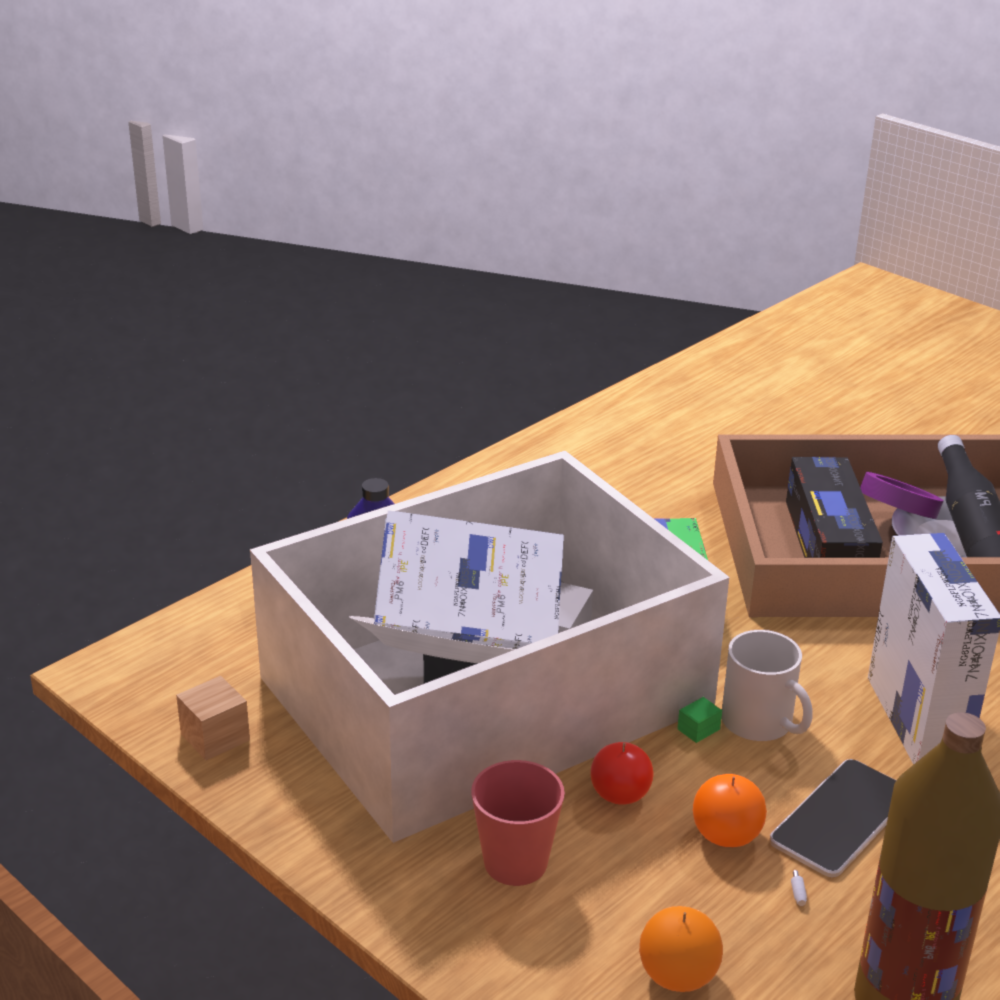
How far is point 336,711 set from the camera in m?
1.584

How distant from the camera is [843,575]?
1845mm

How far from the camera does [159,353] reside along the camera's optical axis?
3894 mm

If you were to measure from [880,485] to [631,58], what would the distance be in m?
2.224

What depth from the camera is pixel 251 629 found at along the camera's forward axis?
183.8 cm

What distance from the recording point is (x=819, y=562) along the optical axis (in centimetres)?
183.9

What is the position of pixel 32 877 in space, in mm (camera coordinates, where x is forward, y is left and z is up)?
(2420, 709, -572)

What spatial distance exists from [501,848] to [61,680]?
0.572m

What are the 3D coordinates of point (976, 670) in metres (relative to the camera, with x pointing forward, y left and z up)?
(1.589, -0.474, -0.170)

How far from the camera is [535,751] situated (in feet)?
5.264

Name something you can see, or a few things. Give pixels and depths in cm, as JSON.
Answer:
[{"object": "bottle", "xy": [932, 871], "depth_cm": 126.1}, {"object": "cube", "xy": [213, 717], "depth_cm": 162.7}]

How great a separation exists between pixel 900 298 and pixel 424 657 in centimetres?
127.4

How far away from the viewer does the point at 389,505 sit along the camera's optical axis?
1.832 metres

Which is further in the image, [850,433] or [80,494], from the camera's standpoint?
[80,494]

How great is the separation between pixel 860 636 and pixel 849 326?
83.0 cm

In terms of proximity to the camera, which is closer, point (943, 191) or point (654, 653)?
point (654, 653)

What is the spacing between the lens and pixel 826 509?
1.943 metres

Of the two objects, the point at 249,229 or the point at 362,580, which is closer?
the point at 362,580
